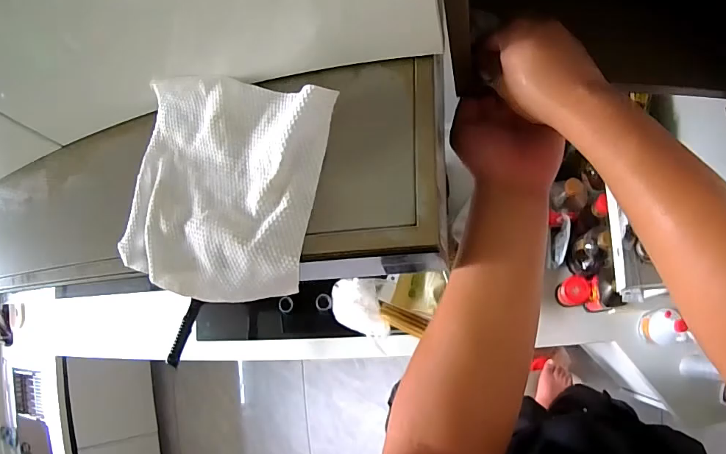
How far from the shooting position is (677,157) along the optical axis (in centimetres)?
24.3

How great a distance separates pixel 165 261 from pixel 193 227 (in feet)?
0.123

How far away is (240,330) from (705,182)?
1258 mm

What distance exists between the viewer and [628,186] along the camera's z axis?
0.269m

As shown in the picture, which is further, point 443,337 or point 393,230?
point 443,337

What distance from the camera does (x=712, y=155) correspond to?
52.2cm

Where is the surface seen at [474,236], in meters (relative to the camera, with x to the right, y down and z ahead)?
(0.094, 0.008, 0.375)

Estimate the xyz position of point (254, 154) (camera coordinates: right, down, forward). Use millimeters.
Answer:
(-90, -59, 357)

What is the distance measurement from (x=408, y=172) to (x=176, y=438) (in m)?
2.026

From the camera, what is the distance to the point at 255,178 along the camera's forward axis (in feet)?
1.151

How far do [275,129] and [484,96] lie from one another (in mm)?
212

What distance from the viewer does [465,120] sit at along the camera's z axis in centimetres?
41.7

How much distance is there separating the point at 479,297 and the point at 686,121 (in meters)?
0.492

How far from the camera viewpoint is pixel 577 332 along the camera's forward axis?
3.169 ft

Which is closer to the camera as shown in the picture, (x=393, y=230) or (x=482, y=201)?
(x=393, y=230)

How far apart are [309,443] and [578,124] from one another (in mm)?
1786

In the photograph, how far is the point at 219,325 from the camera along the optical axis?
1.231 meters

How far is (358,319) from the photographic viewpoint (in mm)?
1030

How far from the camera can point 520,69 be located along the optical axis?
323 mm

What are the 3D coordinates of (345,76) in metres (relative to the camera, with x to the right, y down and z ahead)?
(-0.019, -0.122, 0.357)
